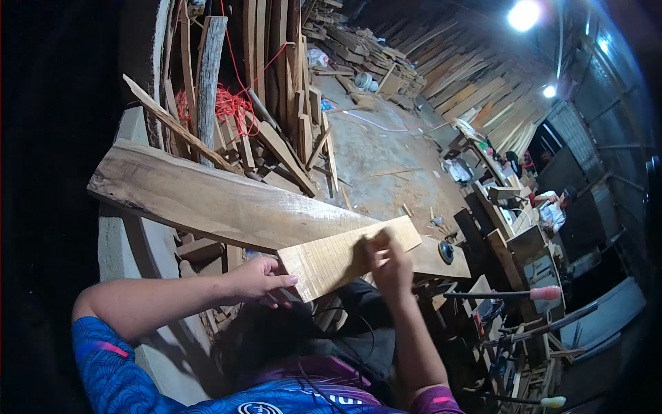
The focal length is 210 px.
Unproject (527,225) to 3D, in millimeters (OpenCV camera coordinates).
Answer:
(1207, 96, 941)

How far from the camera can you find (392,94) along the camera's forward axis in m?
3.01

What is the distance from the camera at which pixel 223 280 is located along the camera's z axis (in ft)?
0.88

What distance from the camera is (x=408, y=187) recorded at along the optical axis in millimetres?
2030

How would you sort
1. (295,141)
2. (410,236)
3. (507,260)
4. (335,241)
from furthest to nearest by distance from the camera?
(295,141) → (507,260) → (410,236) → (335,241)

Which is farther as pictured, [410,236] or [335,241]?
[410,236]

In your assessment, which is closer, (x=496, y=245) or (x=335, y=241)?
(x=335, y=241)

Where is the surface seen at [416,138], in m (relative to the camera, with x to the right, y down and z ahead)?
(1.140, -1.036, 2.774)

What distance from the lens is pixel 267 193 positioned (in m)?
0.43

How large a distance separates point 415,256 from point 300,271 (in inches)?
15.21

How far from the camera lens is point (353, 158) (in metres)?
1.86

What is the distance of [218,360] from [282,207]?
84.3 cm

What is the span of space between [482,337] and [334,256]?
0.61 metres

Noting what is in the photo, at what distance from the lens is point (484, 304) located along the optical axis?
0.57 metres

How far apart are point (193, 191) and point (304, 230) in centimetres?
23.7

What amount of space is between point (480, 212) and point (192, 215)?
1066 millimetres

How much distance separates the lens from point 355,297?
780 mm

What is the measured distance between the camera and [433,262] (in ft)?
2.07

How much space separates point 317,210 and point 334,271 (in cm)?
14.9

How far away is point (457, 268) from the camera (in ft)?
2.30

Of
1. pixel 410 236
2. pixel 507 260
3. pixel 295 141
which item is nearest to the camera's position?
pixel 410 236

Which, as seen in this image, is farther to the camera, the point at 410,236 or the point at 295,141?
the point at 295,141

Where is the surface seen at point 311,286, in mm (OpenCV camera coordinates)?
(-44, 131, 352)
